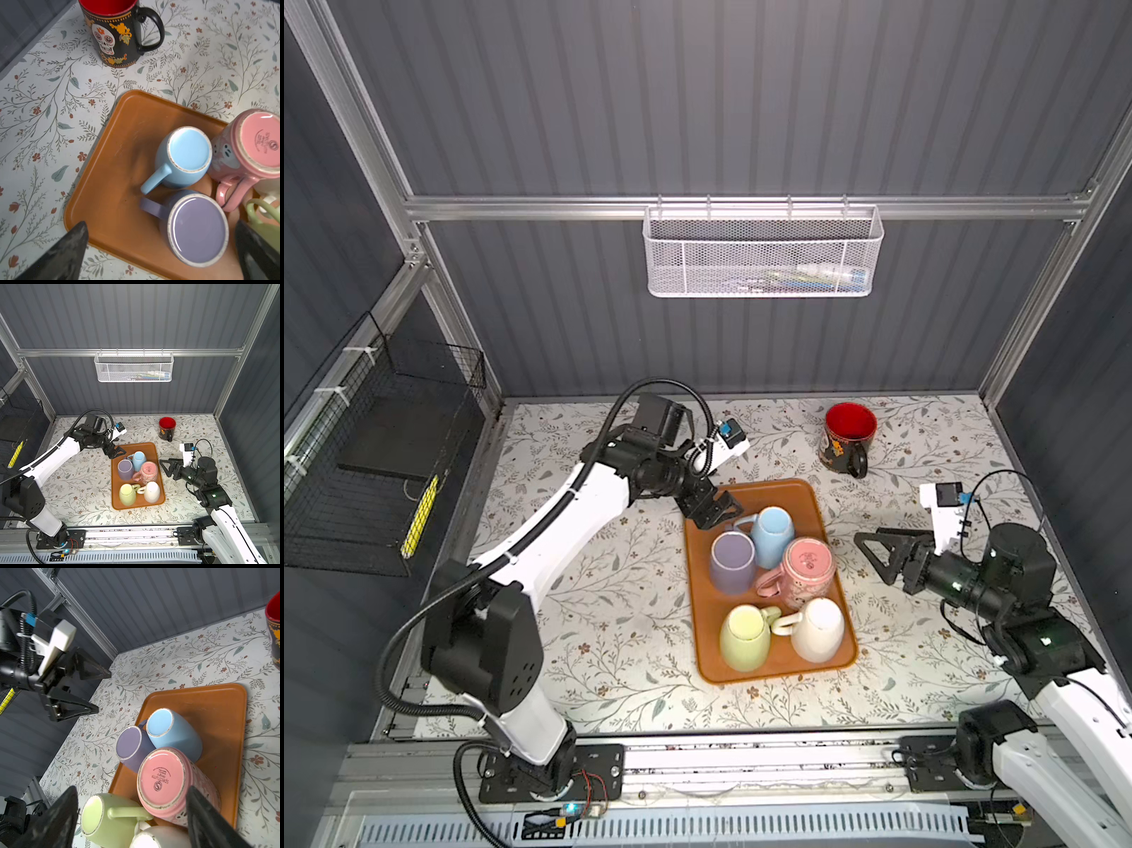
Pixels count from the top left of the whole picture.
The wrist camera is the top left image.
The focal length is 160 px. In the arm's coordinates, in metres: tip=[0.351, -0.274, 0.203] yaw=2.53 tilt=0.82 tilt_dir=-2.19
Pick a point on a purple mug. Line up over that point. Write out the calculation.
Purple mug: at (198, 229)
Going straight down, the gripper lands at: (158, 216)
Error right in the picture ≈ 0.049 m
Error up in the picture ≈ -0.014 m
Picture right, in the arm's axes = (cos(yaw), sin(yaw)) = (cos(2.53), sin(2.53)) = (-0.819, 0.574)
Picture up, in the arm's axes = (-sin(yaw), cos(yaw)) = (-0.574, -0.819)
Move = error right · picture right + error up · picture up = 0.049 · (-0.819, 0.574) + (-0.014) · (-0.574, -0.819) = (-0.032, 0.040) m
Target = tip + move = (0.351, -0.274) + (-0.032, 0.040) = (0.319, -0.234) m
Distance to move = √((-0.032)² + 0.040²) = 0.051 m
Lined up before moving (within 0.02 m)? 0.051 ≥ 0.02, so no
